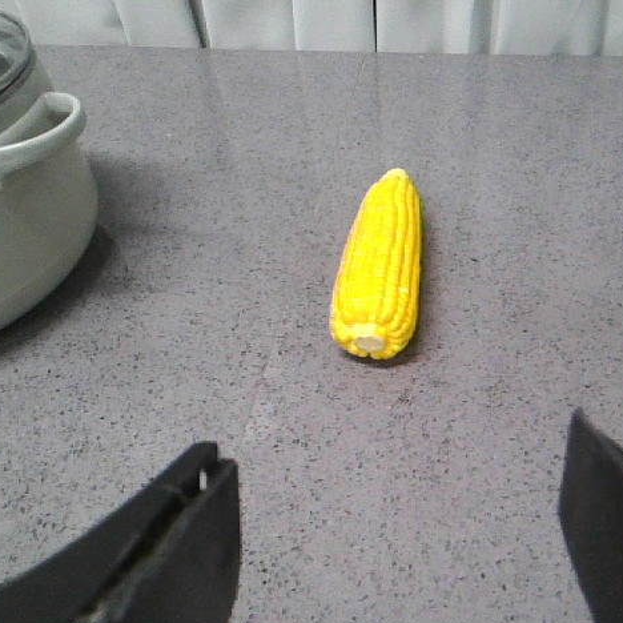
- In the frame, is the corn to the right or to the left of the pot seen at (28,183)?
= right
- With the pot seen at (28,183) as the reference, is the corn down or up on screen?
= down
- Is the width of the corn shorter than 7 centimeters?
= Yes.
